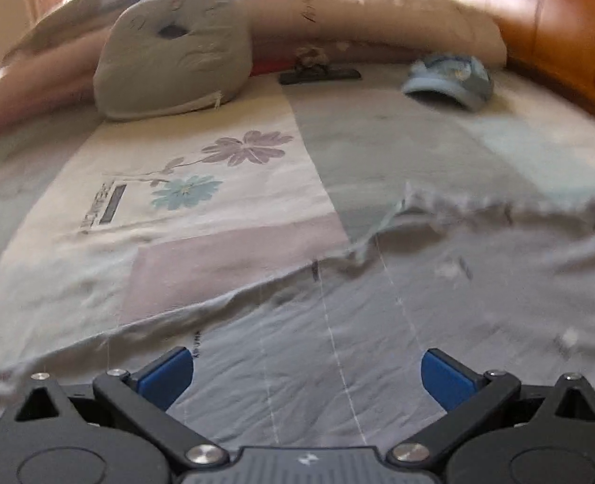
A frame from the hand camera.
<question>If I'm looking through this camera, how far away is the surface at x=167, y=164?</question>
<answer>15.6 inches</answer>
<question>Which of the surface at x=92, y=31 and the surface at x=308, y=396 is at the front, depth-wise?</question>
<answer>the surface at x=308, y=396</answer>
<question>How much more depth does the surface at x=560, y=92 have than the surface at x=128, y=145?</question>
<answer>8.4 inches</answer>
<question>How far is the surface at x=128, y=145 from the surface at x=453, y=23?</question>
<answer>32.5 inches</answer>
<question>If I drew a straight line from the surface at x=167, y=164 to the surface at x=92, y=31, how long would it be?</question>
<answer>24.6 inches</answer>
<question>Which sits closer to the camera, the surface at x=453, y=23 or the surface at x=549, y=107, in this frame?</question>
<answer>the surface at x=549, y=107</answer>
<question>Please determine how far apart the surface at x=549, y=107 and the surface at x=308, y=396 are.</question>
<answer>31.3 inches</answer>
